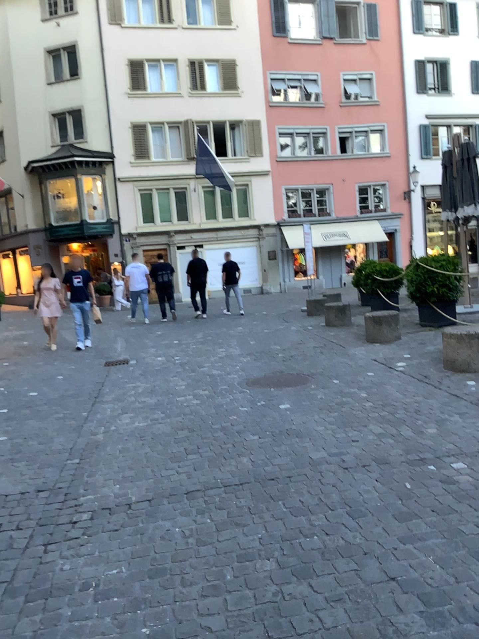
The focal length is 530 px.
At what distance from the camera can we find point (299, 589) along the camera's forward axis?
2.06 meters

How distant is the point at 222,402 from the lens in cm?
498

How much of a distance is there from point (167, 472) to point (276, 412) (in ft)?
4.41

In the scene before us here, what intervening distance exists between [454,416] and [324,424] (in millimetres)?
959

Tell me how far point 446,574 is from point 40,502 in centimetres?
226

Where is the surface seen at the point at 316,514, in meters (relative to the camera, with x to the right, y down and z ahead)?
(0.39, 1.00, 2.64)

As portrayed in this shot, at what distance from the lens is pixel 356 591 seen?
2.01 meters

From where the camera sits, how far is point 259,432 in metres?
4.02

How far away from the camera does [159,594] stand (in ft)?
6.99

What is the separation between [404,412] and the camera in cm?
417

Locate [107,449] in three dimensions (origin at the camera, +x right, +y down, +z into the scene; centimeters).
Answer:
(-98, 102, 398)

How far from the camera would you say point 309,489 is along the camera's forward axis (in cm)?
294

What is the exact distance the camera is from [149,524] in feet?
8.95

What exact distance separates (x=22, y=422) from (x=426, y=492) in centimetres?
363

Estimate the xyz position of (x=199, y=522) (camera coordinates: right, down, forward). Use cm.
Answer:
(-20, 105, 269)

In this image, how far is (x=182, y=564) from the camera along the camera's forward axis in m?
2.33
